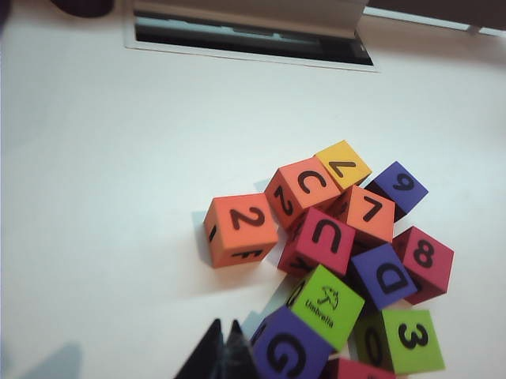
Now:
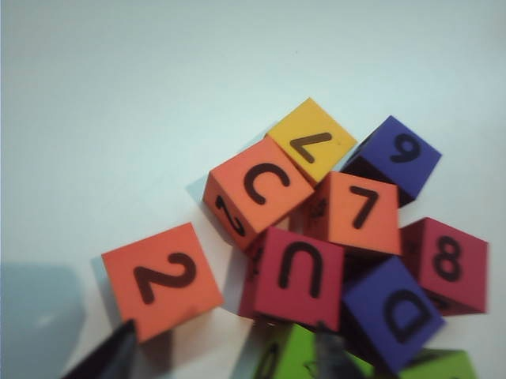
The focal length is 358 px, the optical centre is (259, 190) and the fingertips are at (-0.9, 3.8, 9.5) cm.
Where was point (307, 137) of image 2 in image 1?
[340, 162]
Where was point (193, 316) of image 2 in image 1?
[260, 243]
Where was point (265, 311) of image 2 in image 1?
[302, 252]
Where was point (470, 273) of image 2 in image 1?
[438, 266]
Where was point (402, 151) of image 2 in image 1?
[401, 183]
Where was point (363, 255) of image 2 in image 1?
[367, 242]
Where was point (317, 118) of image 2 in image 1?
[348, 152]
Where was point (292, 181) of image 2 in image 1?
[327, 184]
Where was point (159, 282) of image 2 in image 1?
[243, 220]
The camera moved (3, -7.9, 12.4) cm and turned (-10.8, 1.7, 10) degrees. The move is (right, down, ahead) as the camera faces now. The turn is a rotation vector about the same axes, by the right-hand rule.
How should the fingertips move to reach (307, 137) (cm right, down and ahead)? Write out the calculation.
Match in image 1: (340, 162)
Lens distortion: small
With the camera's turn undone = (340, 162) rotated by (10.8, -1.7, -10) degrees = (319, 80)
Disparity in y = 80 - 137 = -57 px
Pixels from centre = 80 - 190 = -110 px
Depth = (focal length * move down - pixels from centre * move ahead) / disparity = (358 * (-7.9) - (-110) * 12.4) / (-57) = (-2828.2 - (-1364)) / (-57) = -1464.2 / (-57) = 25.7 cm
Right of the camera = (x - centre x) * depth / focal length = (307 - 259) * 25.7 / 358 = 3.4 cm
Down from the camera = (y - centre y) * depth / focal length = (137 - 190) * 25.7 / 358 = -3.8 cm
Offset = (right, down, depth) - fingertips = (3.4, -3.8, 25.7) - (-0.9, 3.8, 9.5) = (4.3, -7.6, 16.2) cm
Between the fingers? no
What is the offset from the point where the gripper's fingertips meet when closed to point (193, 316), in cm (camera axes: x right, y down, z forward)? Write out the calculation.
Match in image 1: (260, 243)
Lens distortion: small
With the camera's turn undone = (260, 243) rotated by (10.8, -1.7, -10) degrees = (253, 175)
Disparity in y = 175 - 316 = -141 px
Pixels from centre = 175 - 190 = -15 px
Depth = (focal length * move down - pixels from centre * move ahead) / disparity = (358 * (-7.9) - (-15) * 12.4) / (-141) = (-2828.2 - (-186)) / (-141) = -2642.2 / (-141) = 18.7 cm
Right of the camera = (x - centre x) * depth / focal length = (193 - 259) * 18.7 / 358 = -3.4 cm
Down from the camera = (y - centre y) * depth / focal length = (316 - 190) * 18.7 / 358 = 6.6 cm
Offset = (right, down, depth) - fingertips = (-3.4, 6.6, 18.7) - (-0.9, 3.8, 9.5) = (-2.5, 2.8, 9.2) cm
Between the fingers? no
